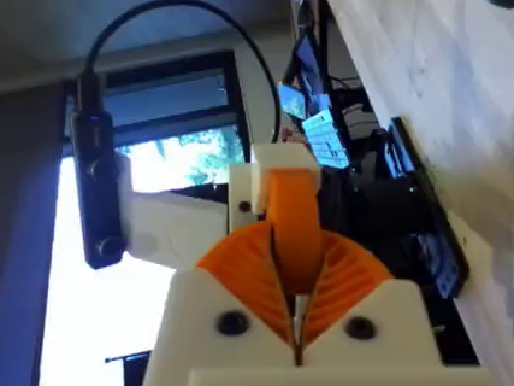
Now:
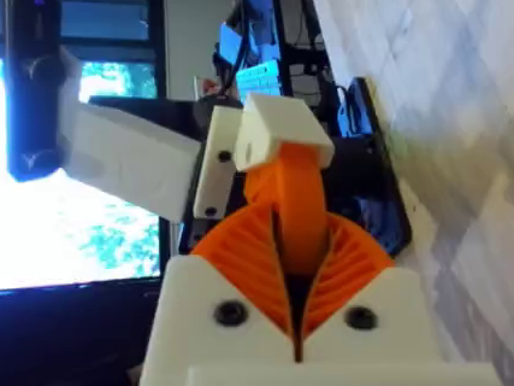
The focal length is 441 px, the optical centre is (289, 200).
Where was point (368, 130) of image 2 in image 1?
[411, 168]
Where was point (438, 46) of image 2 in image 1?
[449, 81]
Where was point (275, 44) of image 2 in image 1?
[325, 93]
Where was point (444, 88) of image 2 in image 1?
[463, 120]
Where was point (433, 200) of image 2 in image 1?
[478, 230]
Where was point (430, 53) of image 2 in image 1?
[444, 88]
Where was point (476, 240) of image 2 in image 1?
out of view
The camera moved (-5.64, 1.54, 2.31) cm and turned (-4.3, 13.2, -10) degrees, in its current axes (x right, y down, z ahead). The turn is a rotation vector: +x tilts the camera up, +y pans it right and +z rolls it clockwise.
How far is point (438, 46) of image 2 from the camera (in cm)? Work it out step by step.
Match in image 1: (449, 81)
Lens distortion: small
With the camera's turn undone = (449, 81) rotated by (4.3, -13.2, 10) degrees = (364, 73)
Parallax in x = 364 − 438 = -74 px
Pixels from centre = 364 − 289 = 75 px
Depth = (focal length × move right − pixels from centre × move ahead) ÷ parallax = (441 × (-5.64) − 75 × 2.31) ÷ (-74) = (-2487.24 − 173.25) ÷ (-74) = -2660.49 ÷ (-74) = 36.0 cm
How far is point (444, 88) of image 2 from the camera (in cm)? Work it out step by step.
Match in image 1: (463, 120)
Lens distortion: small
With the camera's turn undone = (463, 120) rotated by (4.3, -13.2, 10) degrees = (369, 113)
Parallax in x = 369 − 444 = -75 px
Pixels from centre = 369 − 289 = 80 px
Depth = (focal length × move right − pixels from centre × move ahead) ÷ parallax = (441 × (-5.64) − 80 × 2.31) ÷ (-75) = (-2487.24 − 184.8) ÷ (-75) = -2672.04 ÷ (-75) = 35.6 cm
